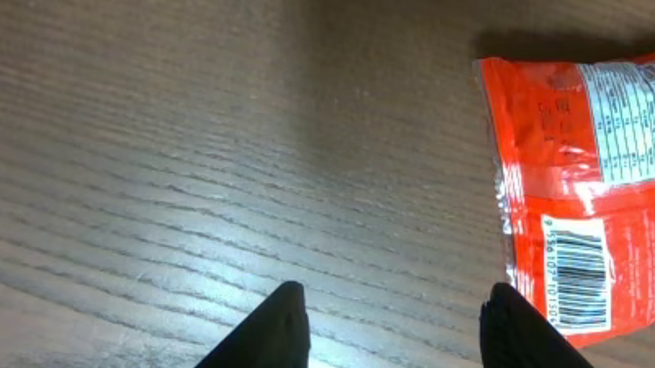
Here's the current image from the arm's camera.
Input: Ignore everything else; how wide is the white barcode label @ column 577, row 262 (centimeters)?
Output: 2.2
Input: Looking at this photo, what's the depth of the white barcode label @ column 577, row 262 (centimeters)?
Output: 18.2
